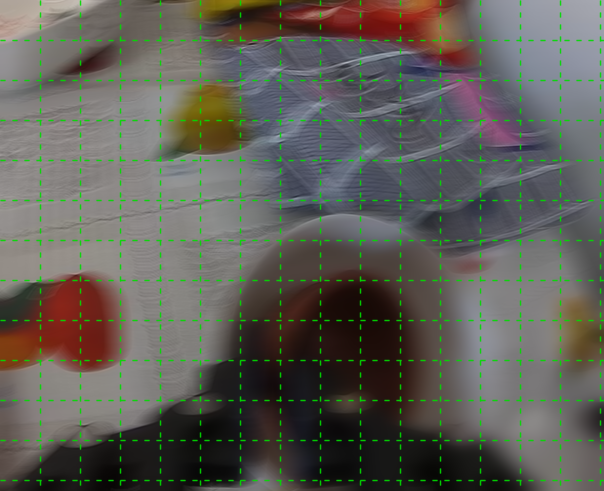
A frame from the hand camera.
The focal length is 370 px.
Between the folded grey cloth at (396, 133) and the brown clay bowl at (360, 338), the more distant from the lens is the folded grey cloth.
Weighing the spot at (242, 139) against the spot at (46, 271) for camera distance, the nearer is the spot at (46, 271).
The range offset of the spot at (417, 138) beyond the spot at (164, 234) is 5.5 cm.
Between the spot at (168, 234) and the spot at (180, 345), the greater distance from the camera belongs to the spot at (168, 234).
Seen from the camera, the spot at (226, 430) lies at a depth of 7.0 cm.
